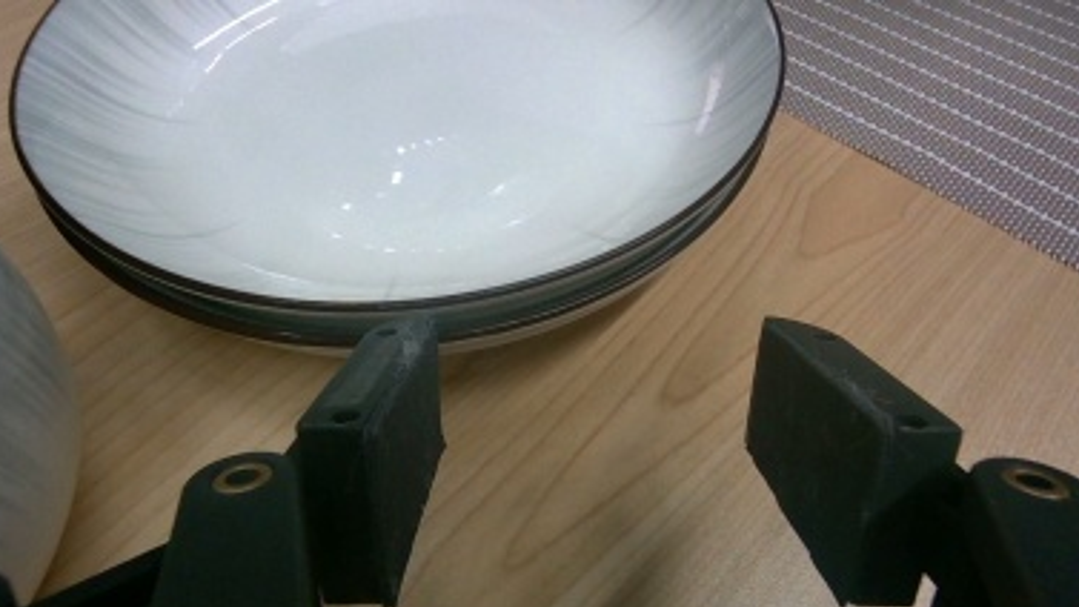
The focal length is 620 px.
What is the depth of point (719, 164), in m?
0.133
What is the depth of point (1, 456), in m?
0.080
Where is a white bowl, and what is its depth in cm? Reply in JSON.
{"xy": [356, 153], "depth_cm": 16.9}
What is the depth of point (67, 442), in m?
0.097
